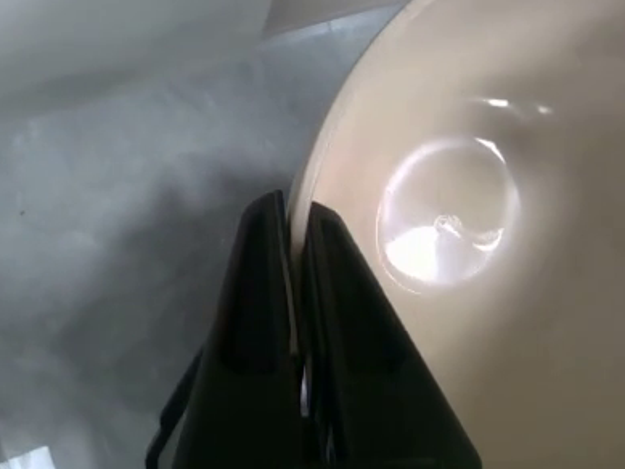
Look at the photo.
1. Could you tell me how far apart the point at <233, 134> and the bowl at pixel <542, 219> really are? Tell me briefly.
~0.52 m
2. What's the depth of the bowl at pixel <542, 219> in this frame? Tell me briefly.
0.16 m, roughly.
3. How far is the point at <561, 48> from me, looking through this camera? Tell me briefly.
Around 0.14 m.
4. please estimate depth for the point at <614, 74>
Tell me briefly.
Around 0.15 m.
